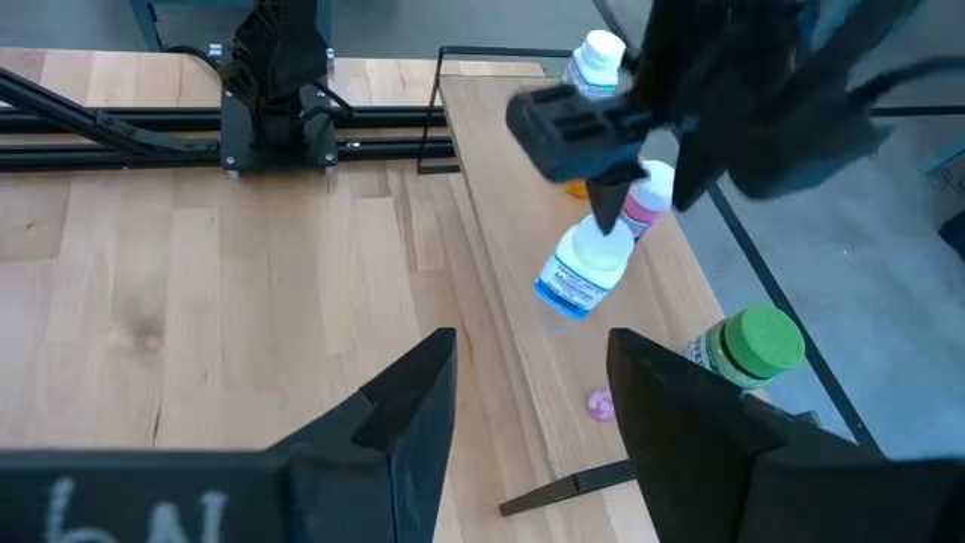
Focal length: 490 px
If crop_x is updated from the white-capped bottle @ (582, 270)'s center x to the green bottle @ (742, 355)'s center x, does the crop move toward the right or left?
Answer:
right
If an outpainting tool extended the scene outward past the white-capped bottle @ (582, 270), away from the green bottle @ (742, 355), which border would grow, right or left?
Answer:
left
